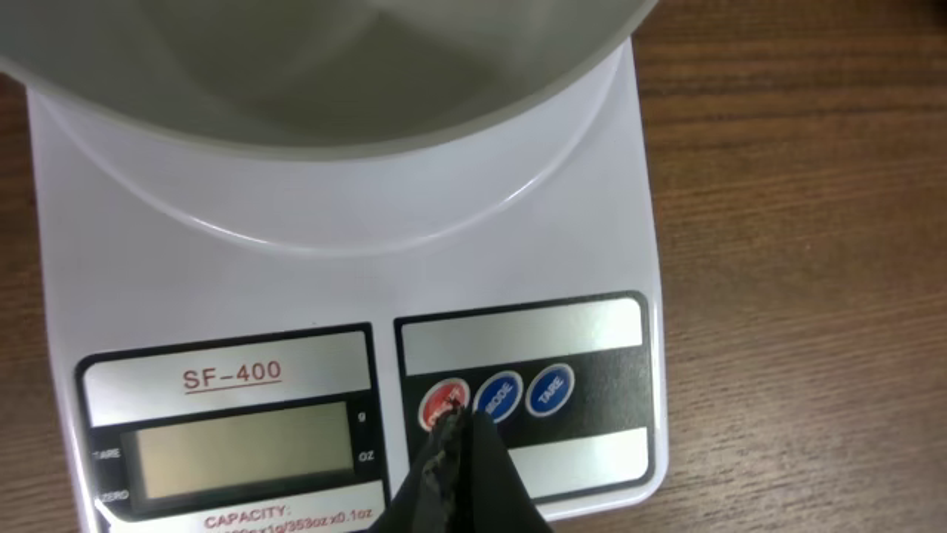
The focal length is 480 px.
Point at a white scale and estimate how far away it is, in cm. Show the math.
Pixel: (293, 298)
Opposite edges: (48, 325), (659, 276)
Apparent size = √((659 − 48)² + (325 − 276)²) = 613 px
True size ≈ 15.3 cm
Distance from the camera = focal length × true size ÷ apparent size = 480 × 15.3 ÷ 613 = 12.0 cm
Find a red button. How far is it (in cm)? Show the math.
Pixel: (449, 393)
Opposite edges: (419, 416), (466, 384)
Apparent size = √((466 − 419)² + (416 − 384)²) = 57 px
True size ≈ 1.5 cm
Distance from the camera = focal length × true size ÷ apparent size = 480 × 1.5 ÷ 57 = 12.6 cm
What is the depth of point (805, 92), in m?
0.168
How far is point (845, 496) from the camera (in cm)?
16.1
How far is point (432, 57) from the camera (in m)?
0.105
